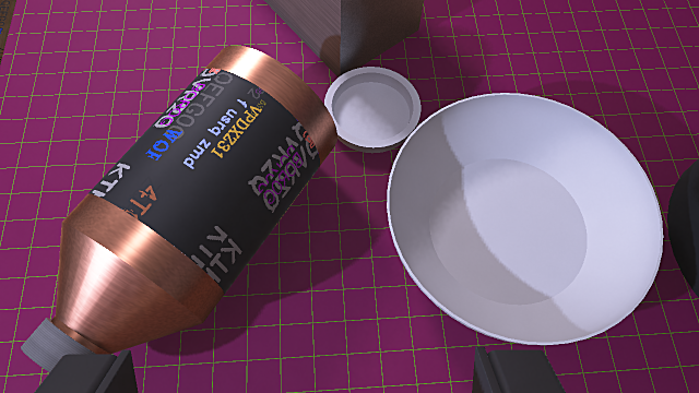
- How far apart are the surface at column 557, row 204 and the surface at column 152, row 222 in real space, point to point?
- about 19.0 cm
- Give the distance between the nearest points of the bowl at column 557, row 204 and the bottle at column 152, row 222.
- about 2.9 cm
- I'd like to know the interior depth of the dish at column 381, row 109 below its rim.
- about 0.7 cm
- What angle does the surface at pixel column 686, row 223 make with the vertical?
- about 0°
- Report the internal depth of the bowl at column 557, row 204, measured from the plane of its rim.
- about 2.6 cm
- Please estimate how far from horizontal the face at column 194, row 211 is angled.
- about 31°
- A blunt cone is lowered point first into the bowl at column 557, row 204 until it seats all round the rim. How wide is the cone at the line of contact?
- about 12.0 cm
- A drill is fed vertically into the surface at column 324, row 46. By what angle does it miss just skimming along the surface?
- about 0°
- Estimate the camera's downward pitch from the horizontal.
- about 65°
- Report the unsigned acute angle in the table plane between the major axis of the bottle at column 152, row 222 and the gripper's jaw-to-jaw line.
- about 57°
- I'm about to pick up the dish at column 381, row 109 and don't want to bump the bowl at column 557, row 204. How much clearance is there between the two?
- about 1.5 cm
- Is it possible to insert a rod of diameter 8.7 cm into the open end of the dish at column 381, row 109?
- no
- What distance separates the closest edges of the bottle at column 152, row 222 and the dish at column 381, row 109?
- about 1.4 cm
